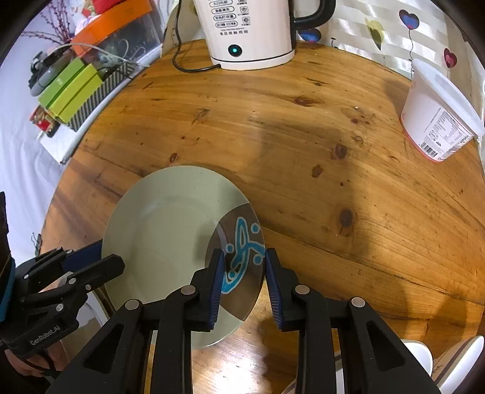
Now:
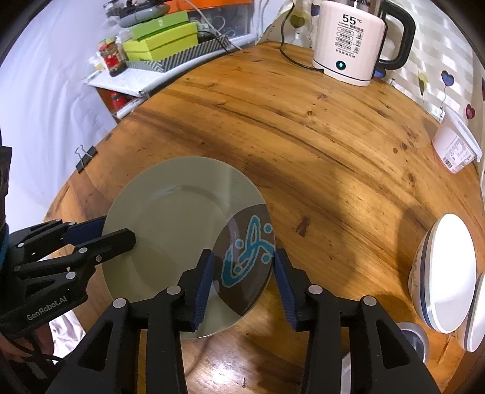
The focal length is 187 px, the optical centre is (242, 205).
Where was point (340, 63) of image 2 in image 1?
[233, 47]
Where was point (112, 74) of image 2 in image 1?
[49, 135]
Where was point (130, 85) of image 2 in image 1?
[57, 153]
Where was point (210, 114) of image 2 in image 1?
[90, 195]
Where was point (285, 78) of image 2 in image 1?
[164, 104]
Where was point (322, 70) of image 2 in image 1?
[219, 65]
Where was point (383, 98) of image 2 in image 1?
[316, 71]
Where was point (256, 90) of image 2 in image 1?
[128, 142]
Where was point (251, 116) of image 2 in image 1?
[115, 190]
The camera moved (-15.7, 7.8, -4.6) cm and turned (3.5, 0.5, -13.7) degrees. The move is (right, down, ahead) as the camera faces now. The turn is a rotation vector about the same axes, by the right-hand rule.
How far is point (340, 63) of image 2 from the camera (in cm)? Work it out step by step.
In image 1: (233, 47)
Lens distortion: too large to triangulate
Depth by eye ≈ 25.0 cm
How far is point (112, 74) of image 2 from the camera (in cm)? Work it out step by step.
In image 1: (49, 135)
Lens distortion: too large to triangulate
Depth by eye ≈ 40.6 cm
